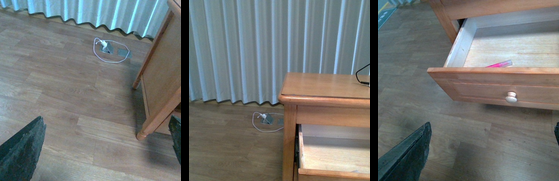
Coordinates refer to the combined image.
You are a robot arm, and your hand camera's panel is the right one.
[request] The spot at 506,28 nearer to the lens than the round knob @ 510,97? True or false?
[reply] false
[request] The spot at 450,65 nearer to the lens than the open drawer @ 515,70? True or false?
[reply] false
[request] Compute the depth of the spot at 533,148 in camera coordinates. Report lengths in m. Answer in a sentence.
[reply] Seen from the camera, the spot at 533,148 lies at a depth of 0.538 m.
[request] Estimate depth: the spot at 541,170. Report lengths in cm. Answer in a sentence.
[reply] The spot at 541,170 has a depth from the camera of 49.4 cm.
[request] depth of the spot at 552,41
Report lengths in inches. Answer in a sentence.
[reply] The camera is separated from the spot at 552,41 by 15.5 in.
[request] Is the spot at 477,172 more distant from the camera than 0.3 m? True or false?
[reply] true
